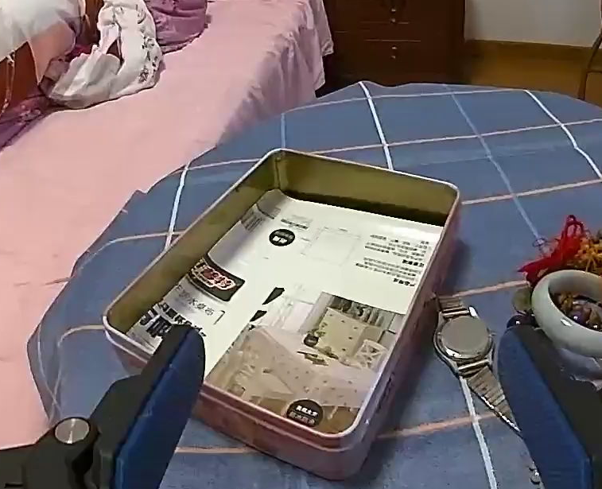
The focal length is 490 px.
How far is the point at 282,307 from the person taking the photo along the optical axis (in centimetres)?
31.1

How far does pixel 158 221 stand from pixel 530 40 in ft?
7.16

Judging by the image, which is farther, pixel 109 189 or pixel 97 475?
pixel 109 189

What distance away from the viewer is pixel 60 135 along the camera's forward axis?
2.887 feet

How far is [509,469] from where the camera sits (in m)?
0.21

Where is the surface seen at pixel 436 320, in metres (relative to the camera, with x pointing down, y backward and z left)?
(0.048, -0.289, -0.082)

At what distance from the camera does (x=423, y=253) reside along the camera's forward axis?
0.33 metres

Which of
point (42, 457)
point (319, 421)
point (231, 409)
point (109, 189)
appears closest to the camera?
point (42, 457)

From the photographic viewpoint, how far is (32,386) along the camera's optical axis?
0.45m

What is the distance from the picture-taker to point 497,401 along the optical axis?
9.56 inches

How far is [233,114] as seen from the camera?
91.6 cm

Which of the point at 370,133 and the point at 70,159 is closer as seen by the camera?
the point at 370,133

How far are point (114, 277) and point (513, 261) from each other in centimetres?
28.7

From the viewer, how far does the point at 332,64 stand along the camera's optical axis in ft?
5.99

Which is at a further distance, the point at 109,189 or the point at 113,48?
the point at 113,48

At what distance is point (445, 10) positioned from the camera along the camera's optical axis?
5.255 ft

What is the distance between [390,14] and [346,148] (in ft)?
4.80

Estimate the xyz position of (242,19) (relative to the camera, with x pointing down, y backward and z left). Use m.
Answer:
(-0.660, -1.338, 0.186)

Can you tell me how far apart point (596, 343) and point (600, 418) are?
0.19 metres

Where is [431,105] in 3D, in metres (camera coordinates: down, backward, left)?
(-0.144, -0.481, -0.134)

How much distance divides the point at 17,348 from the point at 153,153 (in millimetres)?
411

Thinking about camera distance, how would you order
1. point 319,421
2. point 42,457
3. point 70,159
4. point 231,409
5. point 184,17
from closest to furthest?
point 42,457 < point 231,409 < point 319,421 < point 70,159 < point 184,17

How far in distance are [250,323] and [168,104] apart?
0.74 meters
